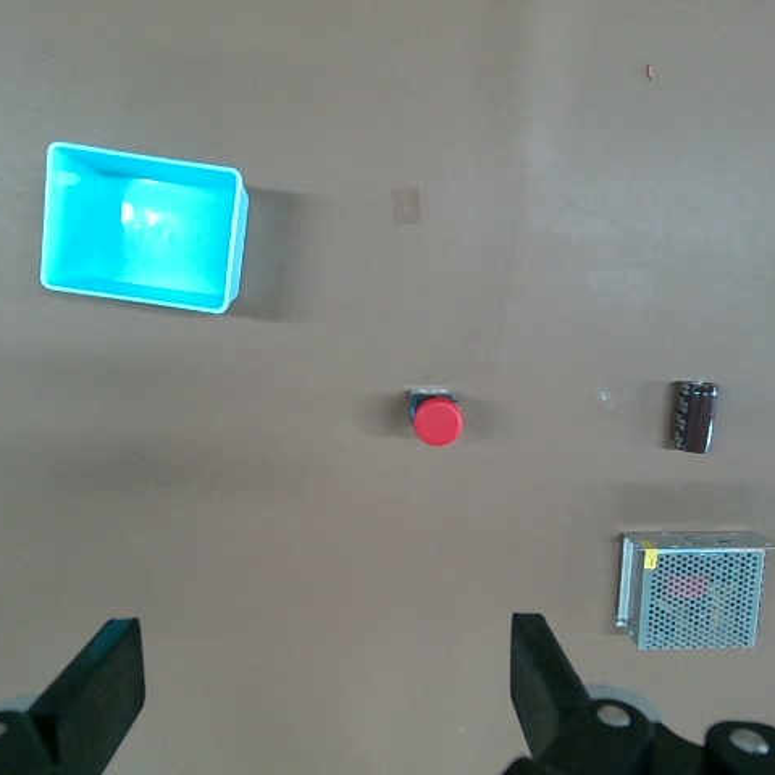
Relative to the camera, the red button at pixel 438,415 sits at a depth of 494 mm.
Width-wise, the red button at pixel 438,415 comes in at 38 mm.
